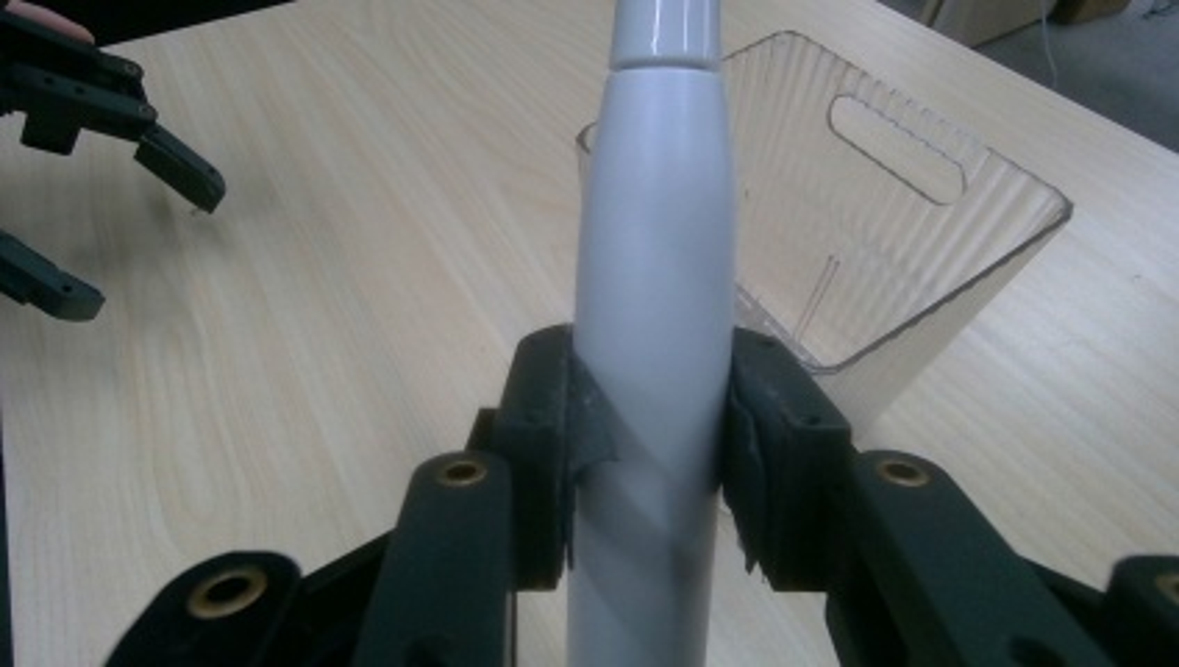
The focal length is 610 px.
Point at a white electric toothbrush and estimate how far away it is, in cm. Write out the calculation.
Position in the image: (652, 320)
Endpoints: (574, 332), (729, 335)
Size in the image = √((729 − 574)² + (335 − 332)²) = 155 px
Actual size ≈ 2.3 cm
Distance = focal length × actual size / size in the image = 610 × 2.3 / 155 = 9.1 cm
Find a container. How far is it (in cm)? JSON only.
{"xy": [893, 220], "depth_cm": 20.0}
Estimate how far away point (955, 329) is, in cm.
17.5
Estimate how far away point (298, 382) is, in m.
0.26
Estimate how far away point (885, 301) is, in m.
0.22
